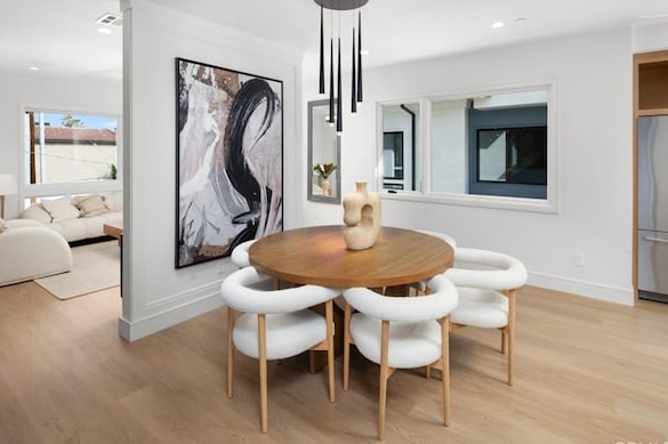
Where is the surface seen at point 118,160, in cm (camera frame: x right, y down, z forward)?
(-386, -111, 725)

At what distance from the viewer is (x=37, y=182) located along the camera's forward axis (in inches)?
253

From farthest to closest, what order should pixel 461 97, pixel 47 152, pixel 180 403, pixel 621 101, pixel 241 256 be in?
pixel 47 152 > pixel 461 97 > pixel 621 101 > pixel 241 256 > pixel 180 403

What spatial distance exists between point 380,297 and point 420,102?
3534 mm

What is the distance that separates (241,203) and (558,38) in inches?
135

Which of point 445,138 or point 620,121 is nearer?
point 620,121

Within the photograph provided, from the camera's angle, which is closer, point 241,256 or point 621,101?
point 241,256

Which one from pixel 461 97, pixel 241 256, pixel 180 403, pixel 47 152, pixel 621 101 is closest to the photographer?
pixel 180 403

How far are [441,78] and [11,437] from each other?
4.67m

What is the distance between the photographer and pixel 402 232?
3.13 meters

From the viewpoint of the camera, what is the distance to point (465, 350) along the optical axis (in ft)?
9.08

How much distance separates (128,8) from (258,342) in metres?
2.53

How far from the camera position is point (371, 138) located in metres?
5.24

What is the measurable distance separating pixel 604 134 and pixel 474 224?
1512mm

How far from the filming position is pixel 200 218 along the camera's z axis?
136 inches

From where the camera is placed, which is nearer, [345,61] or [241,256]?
[241,256]

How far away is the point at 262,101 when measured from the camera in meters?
3.89

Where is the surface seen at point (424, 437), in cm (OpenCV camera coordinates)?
(43, 103, 193)

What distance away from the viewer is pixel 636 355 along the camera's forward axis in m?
2.68

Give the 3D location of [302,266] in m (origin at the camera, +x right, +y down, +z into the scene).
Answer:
(-0.17, 0.24, 2.20)

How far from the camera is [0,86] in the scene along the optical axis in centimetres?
576

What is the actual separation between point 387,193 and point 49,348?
376 cm

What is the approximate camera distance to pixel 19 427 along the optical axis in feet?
6.76
